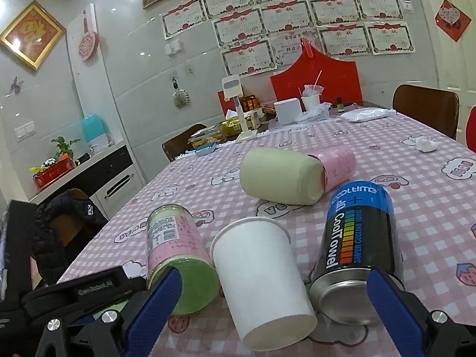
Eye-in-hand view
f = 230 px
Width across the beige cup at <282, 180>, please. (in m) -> Approximately 0.071 m.
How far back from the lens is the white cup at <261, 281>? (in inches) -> 5.6 in.
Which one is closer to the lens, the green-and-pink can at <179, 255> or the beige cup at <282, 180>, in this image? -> It looks like the green-and-pink can is nearer.
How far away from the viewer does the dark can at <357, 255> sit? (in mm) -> It's about 129 mm away.
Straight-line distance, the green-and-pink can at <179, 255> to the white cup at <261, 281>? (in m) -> About 0.077 m.
